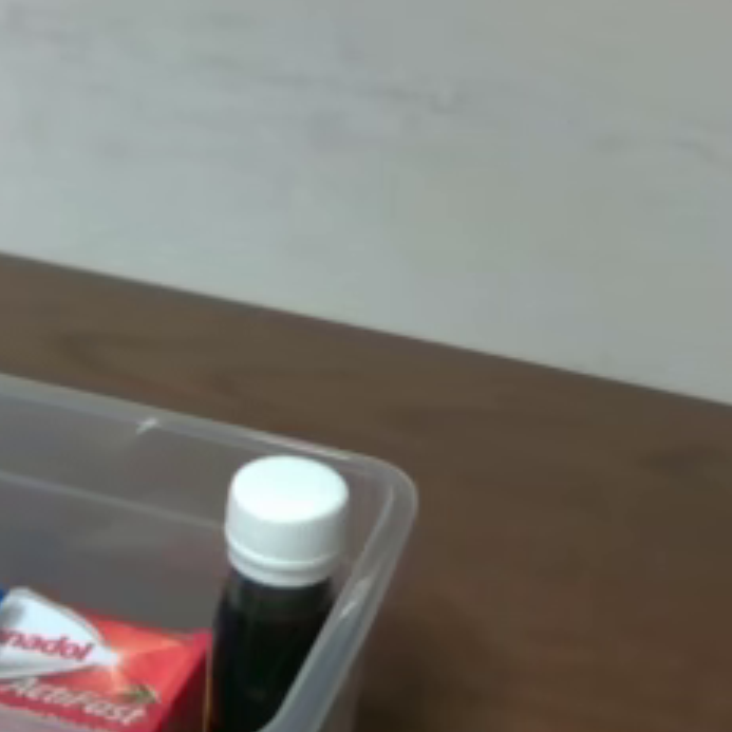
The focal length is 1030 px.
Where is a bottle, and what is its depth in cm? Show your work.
Position in the image: (286, 499)
Edges: (223, 598), (327, 610)
Size in pixels = sqrt((327 - 223)^2 + (610 - 598)^2) = 105 px
True size: about 2.7 cm
Distance = focal length * true size / size in pixels = 1030 * 2.7 / 105 = 26.5 cm
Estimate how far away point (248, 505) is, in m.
0.250
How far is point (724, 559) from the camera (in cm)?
46.9
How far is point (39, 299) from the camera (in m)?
0.633
